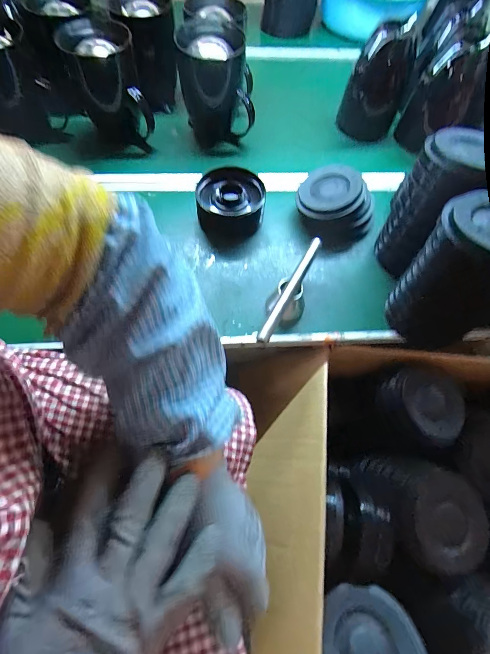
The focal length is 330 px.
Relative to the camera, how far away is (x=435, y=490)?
1.577 ft

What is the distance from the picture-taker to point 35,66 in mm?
591

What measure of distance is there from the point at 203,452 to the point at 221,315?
306 mm

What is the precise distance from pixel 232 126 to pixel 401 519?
0.81m

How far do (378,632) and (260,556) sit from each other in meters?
0.26

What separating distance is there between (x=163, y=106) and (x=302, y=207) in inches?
16.05

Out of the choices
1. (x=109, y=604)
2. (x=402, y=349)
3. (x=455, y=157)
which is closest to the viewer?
(x=109, y=604)

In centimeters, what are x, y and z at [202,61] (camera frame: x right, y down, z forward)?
(-7.7, -48.4, 56.0)

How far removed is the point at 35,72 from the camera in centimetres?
60.4

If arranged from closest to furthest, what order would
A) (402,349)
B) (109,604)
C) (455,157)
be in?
(109,604), (455,157), (402,349)

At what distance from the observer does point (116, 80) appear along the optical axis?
59.0 centimetres

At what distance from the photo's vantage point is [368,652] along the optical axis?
404 millimetres

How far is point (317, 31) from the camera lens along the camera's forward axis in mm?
980

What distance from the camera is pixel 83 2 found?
59.9cm

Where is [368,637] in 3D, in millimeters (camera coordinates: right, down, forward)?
(144, 360, 414)

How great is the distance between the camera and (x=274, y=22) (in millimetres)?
955

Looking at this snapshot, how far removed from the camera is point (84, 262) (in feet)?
0.66

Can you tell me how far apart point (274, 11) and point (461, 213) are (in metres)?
1.00

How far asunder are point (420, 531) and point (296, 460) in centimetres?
18.3

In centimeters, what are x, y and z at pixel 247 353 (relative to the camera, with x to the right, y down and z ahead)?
(0.4, 4.9, 64.8)

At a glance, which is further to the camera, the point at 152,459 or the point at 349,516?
the point at 349,516

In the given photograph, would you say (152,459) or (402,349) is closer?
(152,459)

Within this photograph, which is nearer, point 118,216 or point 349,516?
point 118,216
